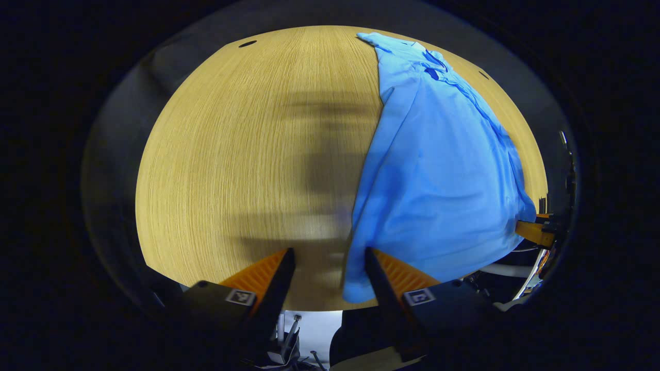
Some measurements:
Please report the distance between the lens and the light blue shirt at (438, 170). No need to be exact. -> 16 cm.
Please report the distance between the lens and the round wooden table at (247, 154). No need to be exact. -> 16 cm.
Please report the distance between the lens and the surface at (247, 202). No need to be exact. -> 15 cm.
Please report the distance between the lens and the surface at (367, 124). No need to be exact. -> 17 cm.
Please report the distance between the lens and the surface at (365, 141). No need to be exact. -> 17 cm.
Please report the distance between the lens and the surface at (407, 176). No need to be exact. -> 15 cm.
